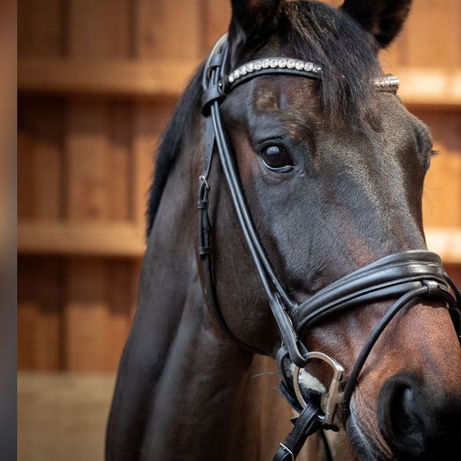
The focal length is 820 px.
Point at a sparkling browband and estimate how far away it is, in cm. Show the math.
Position in the image: (299, 70)
Edges: (227, 74), (399, 80)
Span in the image = √((399 − 227)² + (80 − 74)²) = 172 px
Physical span ≈ 21.0 cm
Depth = focal length × physical span ÷ span in the image = 820 × 21.0 ÷ 172 = 100.1 cm
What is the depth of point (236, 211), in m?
1.009
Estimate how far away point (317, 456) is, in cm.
123.6
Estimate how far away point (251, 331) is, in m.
1.015
